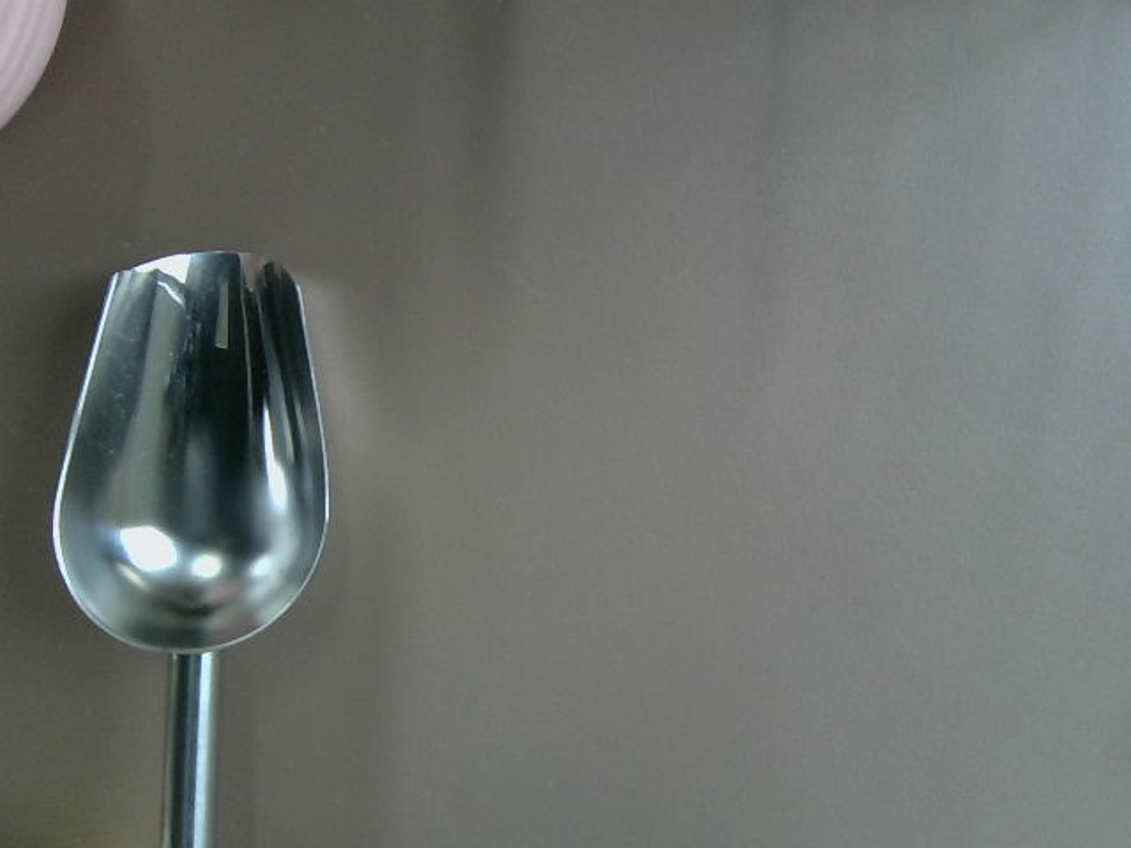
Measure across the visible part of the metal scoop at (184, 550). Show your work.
Real size ~ 9.2 cm
Edges: (57, 550), (318, 550)
Size in the image = 318 - 57 = 261 px
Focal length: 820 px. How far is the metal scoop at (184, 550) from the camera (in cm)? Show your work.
Depth = focal length * real size / size in the image = 820 * 9.2 / 261 = 28.9 cm
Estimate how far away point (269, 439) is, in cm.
31.1
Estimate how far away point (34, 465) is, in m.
0.330
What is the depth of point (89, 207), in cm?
31.8
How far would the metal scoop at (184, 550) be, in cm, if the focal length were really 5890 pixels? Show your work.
Depth = focal length * real size / size in the image = 5890 * 9.2 / 261 = 207.6 cm
